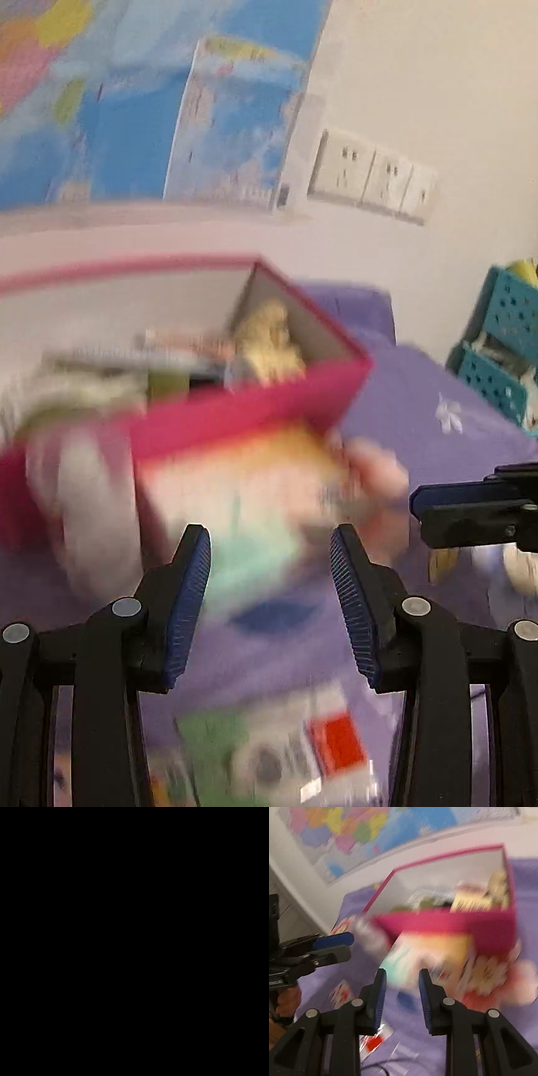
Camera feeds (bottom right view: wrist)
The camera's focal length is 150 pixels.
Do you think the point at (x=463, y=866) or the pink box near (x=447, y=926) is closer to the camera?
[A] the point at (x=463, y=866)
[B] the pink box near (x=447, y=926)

B

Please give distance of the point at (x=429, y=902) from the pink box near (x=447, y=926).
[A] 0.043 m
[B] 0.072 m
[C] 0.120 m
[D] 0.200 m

B

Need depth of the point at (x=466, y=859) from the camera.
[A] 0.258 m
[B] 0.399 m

A

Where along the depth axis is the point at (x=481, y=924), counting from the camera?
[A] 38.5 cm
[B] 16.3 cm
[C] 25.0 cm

B

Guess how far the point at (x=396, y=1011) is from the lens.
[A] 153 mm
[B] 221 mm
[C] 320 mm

B

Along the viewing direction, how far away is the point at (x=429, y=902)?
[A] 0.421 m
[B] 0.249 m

B

